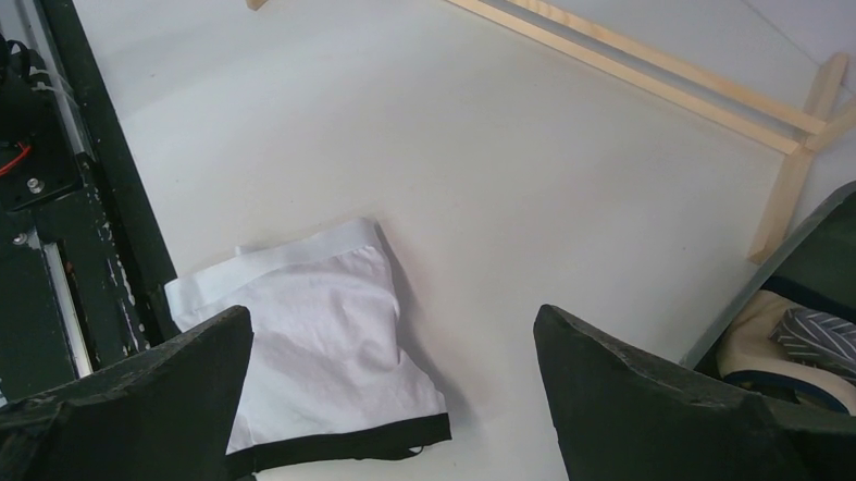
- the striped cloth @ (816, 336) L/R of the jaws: right
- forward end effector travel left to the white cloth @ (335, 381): 2.5 inches
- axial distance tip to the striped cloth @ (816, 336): 3.3 inches
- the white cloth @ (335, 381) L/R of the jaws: left
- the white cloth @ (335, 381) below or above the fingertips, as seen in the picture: below
